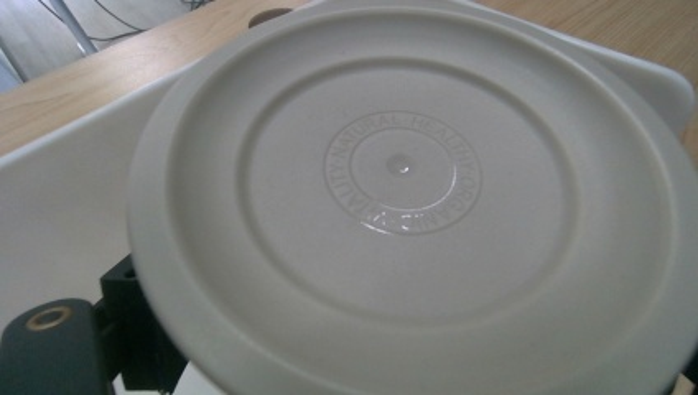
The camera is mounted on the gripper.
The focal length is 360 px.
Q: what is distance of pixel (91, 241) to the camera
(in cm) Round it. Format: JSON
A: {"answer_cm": 12}
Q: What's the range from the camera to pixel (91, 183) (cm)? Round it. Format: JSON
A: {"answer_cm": 11}
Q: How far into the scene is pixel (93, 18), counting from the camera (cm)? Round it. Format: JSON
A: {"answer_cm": 161}
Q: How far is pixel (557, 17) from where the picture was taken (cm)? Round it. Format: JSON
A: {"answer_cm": 29}
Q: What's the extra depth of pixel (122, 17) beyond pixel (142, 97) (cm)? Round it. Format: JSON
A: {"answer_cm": 149}
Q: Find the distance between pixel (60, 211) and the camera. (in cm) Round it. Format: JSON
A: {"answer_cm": 11}
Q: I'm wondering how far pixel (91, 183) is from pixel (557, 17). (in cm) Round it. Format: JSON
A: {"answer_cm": 34}
